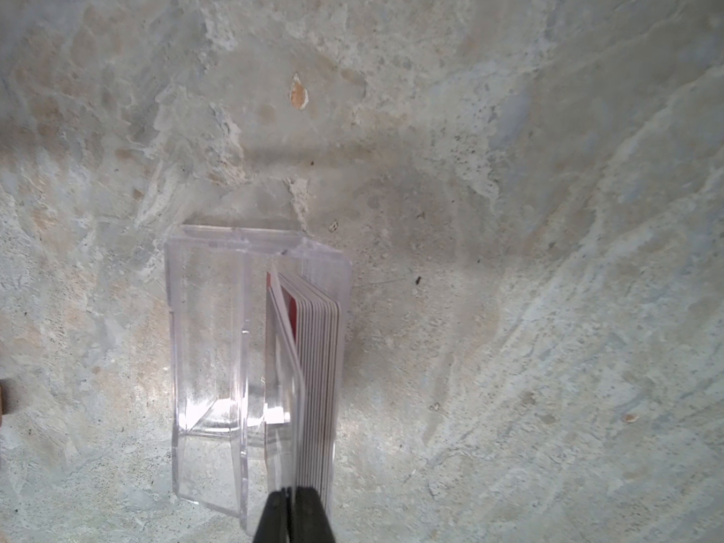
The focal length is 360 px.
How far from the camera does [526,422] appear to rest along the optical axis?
187mm

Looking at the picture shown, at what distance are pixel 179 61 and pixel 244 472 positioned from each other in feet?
0.64

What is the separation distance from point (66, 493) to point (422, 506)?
21.2cm

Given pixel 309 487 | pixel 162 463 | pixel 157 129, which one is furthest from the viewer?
pixel 162 463

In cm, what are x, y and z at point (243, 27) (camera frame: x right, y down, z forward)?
(-5.2, -9.7, 15.6)

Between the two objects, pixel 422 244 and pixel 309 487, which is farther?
pixel 422 244

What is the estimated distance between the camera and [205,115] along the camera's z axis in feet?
0.52

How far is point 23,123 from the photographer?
154mm

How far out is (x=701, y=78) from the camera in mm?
170

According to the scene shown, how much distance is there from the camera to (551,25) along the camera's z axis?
0.16 meters

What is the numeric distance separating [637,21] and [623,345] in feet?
0.39

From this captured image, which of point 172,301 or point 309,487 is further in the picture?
point 172,301

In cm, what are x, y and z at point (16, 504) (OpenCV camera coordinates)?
(-22.1, 13.9, 18.1)

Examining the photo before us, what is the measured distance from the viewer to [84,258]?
16.4cm

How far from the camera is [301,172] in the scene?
16.5 centimetres

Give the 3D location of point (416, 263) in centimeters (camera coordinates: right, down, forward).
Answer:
(2.2, -0.2, 17.4)

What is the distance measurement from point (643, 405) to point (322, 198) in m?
0.17

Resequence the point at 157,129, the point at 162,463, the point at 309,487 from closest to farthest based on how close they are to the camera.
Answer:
the point at 309,487 → the point at 157,129 → the point at 162,463

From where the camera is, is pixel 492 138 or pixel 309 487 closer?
pixel 309 487

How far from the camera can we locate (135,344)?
0.17 meters

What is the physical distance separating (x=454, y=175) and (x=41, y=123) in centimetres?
19.5

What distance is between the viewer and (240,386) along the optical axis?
176mm
